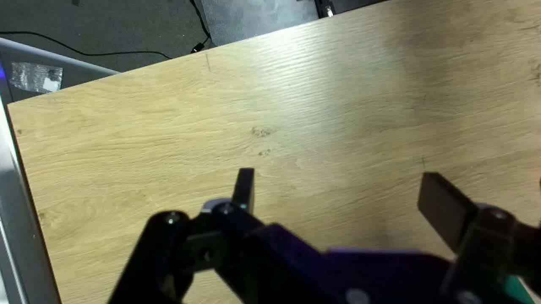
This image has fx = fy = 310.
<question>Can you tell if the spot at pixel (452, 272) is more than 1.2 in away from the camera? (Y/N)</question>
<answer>Y</answer>
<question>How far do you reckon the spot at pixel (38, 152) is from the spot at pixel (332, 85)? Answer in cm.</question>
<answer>41 cm</answer>
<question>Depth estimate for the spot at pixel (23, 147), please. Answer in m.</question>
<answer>0.43 m</answer>
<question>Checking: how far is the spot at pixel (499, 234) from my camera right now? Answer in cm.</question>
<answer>10 cm</answer>
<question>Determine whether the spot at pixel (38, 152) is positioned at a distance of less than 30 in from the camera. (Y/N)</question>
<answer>Y</answer>
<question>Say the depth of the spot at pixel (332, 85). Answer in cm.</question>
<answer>38 cm</answer>
